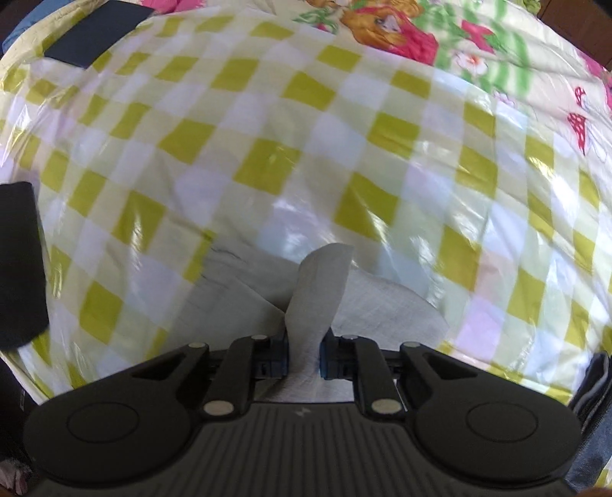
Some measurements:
- Estimate the camera's range to the plastic sheet at <382, 160>. (Unit: inches) Round it.
- 11in
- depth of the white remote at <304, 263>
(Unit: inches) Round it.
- no white remote in view
- distance the point at <520, 229> and the point at <241, 283>
(Unit: inches) Round it.
- 13in
